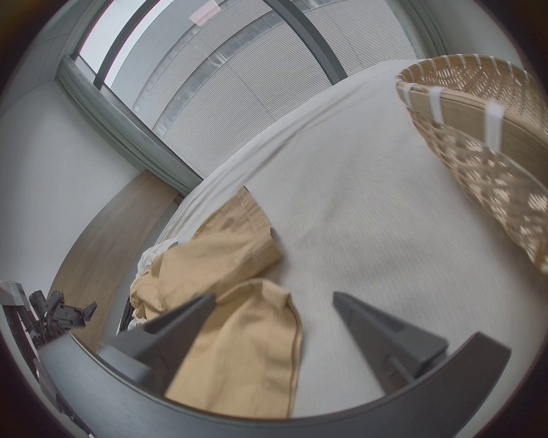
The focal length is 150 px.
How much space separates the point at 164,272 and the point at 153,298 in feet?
0.28

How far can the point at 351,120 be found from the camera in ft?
0.74

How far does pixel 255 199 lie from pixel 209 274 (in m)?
0.15

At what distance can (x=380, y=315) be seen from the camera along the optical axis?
0.05 meters

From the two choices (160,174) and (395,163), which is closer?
(395,163)

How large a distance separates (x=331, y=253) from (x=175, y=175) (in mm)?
1414

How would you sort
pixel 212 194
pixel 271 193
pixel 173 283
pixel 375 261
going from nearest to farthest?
pixel 375 261, pixel 173 283, pixel 271 193, pixel 212 194

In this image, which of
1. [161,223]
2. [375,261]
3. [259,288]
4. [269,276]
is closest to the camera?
[375,261]

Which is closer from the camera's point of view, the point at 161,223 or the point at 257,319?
the point at 257,319

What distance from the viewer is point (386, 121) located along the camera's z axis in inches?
6.29

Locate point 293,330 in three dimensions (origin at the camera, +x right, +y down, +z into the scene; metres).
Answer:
(0.014, 0.075, 0.085)

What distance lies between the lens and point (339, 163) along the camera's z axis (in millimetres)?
172

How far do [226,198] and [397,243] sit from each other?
0.37m

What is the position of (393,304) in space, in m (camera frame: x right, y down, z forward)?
(0.068, 0.048, 0.062)

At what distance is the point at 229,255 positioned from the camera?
6.50 inches

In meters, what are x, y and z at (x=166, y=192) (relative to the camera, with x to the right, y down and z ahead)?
(-0.961, -0.243, 1.147)

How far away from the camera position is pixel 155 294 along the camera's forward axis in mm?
218

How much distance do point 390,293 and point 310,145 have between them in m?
0.27

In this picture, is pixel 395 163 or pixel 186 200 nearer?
pixel 395 163

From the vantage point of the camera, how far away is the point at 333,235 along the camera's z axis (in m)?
0.12

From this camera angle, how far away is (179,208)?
108.8cm

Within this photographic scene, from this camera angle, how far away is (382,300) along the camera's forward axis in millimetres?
67

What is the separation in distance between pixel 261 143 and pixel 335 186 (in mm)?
497
